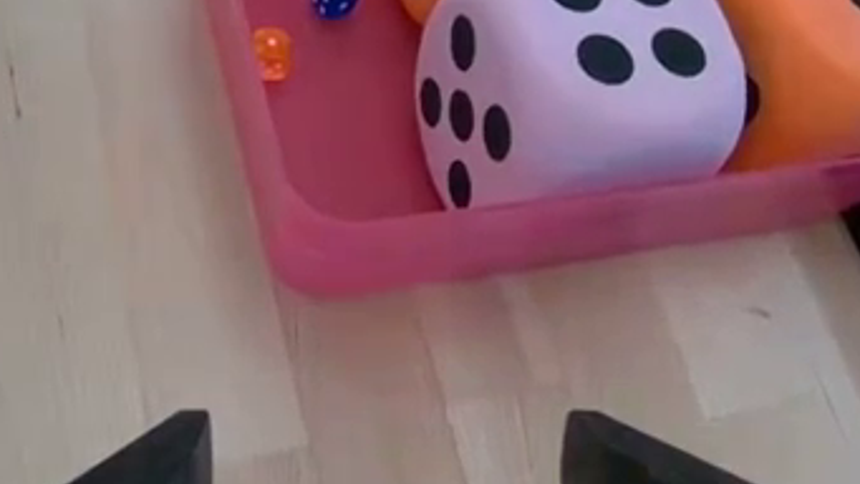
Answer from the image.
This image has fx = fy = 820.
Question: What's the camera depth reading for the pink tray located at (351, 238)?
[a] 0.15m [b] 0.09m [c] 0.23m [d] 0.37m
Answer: c

